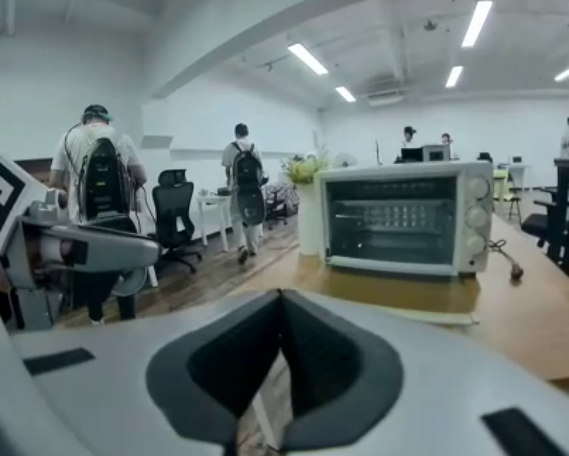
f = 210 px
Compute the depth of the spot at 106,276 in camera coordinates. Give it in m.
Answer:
0.2 m.
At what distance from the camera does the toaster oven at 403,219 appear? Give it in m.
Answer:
0.5 m.
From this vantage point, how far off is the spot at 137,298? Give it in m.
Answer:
1.8 m.
